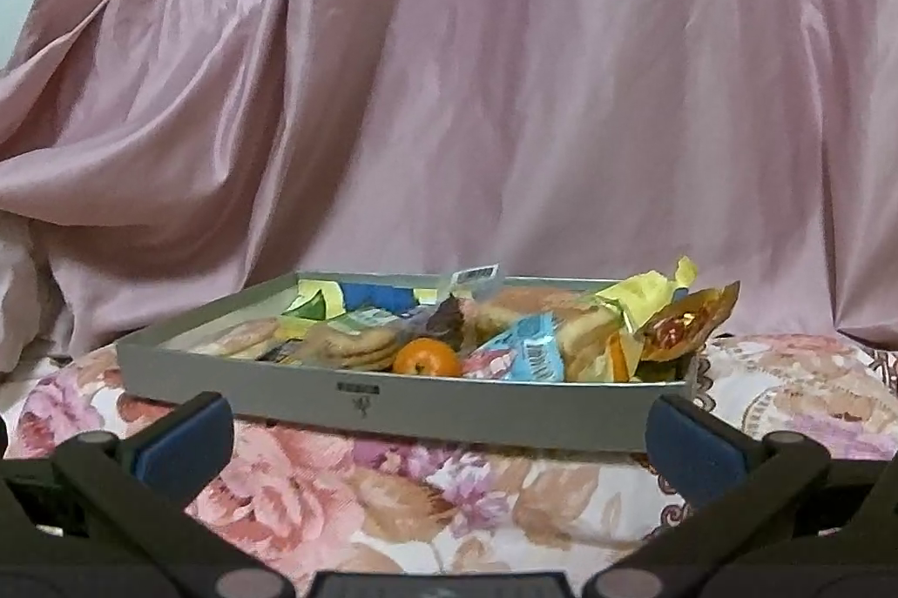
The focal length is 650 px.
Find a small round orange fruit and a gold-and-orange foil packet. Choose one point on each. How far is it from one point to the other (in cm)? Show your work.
Small round orange fruit: pixel (427, 359), depth ≈ 31.9 cm
Gold-and-orange foil packet: pixel (684, 323), depth ≈ 34.5 cm
Difference across the image ≈ 14.5 cm
Depth difference = 34.5 - 31.9 = 2.6 cm
Distance = √(difference across the image² + depth difference²) = √(14.5² + 2.6²) = 14.7 cm
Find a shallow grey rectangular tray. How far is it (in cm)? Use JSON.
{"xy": [276, 379], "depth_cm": 33.5}
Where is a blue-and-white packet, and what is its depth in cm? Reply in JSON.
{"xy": [533, 349], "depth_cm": 32.8}
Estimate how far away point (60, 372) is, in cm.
42.3
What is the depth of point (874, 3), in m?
0.505
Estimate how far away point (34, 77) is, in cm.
54.4
